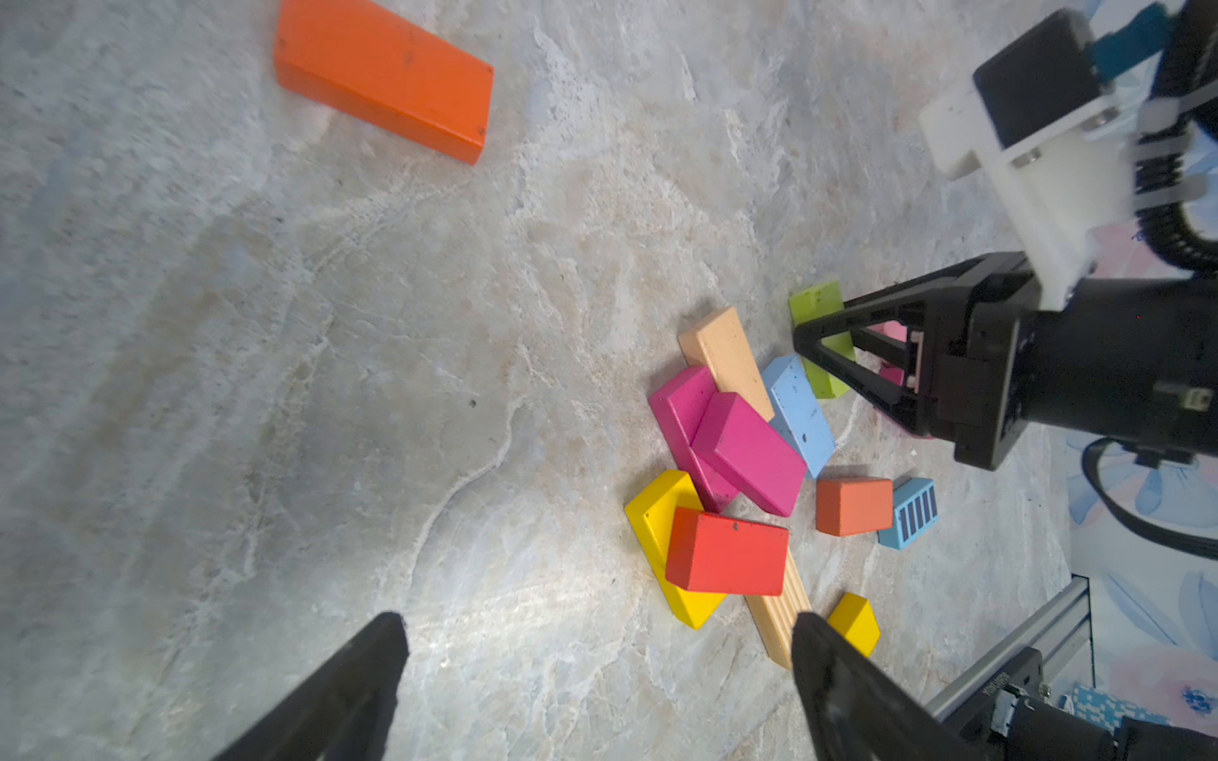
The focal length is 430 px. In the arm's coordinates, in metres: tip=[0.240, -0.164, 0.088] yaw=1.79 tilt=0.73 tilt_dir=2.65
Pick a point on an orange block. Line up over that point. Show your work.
Orange block: pixel (357, 59)
Where the gripper would land: (498, 541)
Error right in the picture ≈ -0.050 m
Error up in the picture ≈ 0.147 m
Picture right, in the arm's axes = (cos(yaw), sin(yaw)) = (cos(1.79), sin(1.79)) = (-0.217, 0.976)
Picture up, in the arm's axes = (-sin(yaw), cos(yaw)) = (-0.976, -0.217)
Move = error right × picture right + error up × picture up = -0.050 × (-0.217, 0.976) + 0.147 × (-0.976, -0.217) = (-0.133, -0.081) m
Target = tip + move = (0.240, -0.164) + (-0.133, -0.081) = (0.107, -0.245) m
Length of the move = √((-0.133)² + (-0.081)²) = 0.156 m
Lined up to begin with (within 0.02 m)? 0.156 ≥ 0.02, so no
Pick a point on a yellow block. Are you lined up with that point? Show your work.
Yellow block: pixel (670, 493)
Where the gripper would land: (498, 541)
Error right in the picture ≈ 0.071 m
Error up in the picture ≈ 0.013 m
Picture right, in the arm's axes = (cos(yaw), sin(yaw)) = (cos(1.79), sin(1.79)) = (-0.217, 0.976)
Picture up, in the arm's axes = (-sin(yaw), cos(yaw)) = (-0.976, -0.217)
Move = error right × picture right + error up × picture up = 0.071 × (-0.217, 0.976) + 0.013 × (-0.976, -0.217) = (-0.028, 0.066) m
Target = tip + move = (0.240, -0.164) + (-0.028, 0.066) = (0.212, -0.098) m
Length of the move = √((-0.028)² + 0.066²) = 0.072 m
Lined up (within 0.02 m)? 0.072 ≥ 0.02, so no
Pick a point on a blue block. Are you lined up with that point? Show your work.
Blue block: pixel (801, 423)
Where the gripper would land: (498, 541)
Error right in the picture ≈ 0.164 m
Error up in the picture ≈ 0.039 m
Picture right, in the arm's axes = (cos(yaw), sin(yaw)) = (cos(1.79), sin(1.79)) = (-0.217, 0.976)
Picture up, in the arm's axes = (-sin(yaw), cos(yaw)) = (-0.976, -0.217)
Move = error right × picture right + error up × picture up = 0.164 × (-0.217, 0.976) + 0.039 × (-0.976, -0.217) = (-0.074, 0.152) m
Target = tip + move = (0.240, -0.164) + (-0.074, 0.152) = (0.166, -0.012) m
Length of the move = √((-0.074)² + 0.152²) = 0.169 m
Lined up (within 0.02 m)? 0.169 ≥ 0.02, so no
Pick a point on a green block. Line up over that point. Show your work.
Green block: pixel (814, 302)
Where the gripper would land: (498, 541)
Error right in the picture ≈ 0.178 m
Error up in the picture ≈ 0.104 m
Picture right, in the arm's axes = (cos(yaw), sin(yaw)) = (cos(1.79), sin(1.79)) = (-0.217, 0.976)
Picture up, in the arm's axes = (-sin(yaw), cos(yaw)) = (-0.976, -0.217)
Move = error right × picture right + error up × picture up = 0.178 × (-0.217, 0.976) + 0.104 × (-0.976, -0.217) = (-0.140, 0.151) m
Target = tip + move = (0.240, -0.164) + (-0.140, 0.151) = (0.100, -0.013) m
Length of the move = √((-0.140)² + 0.151²) = 0.206 m
Lined up to begin with (within 0.02 m)? 0.206 ≥ 0.02, so no
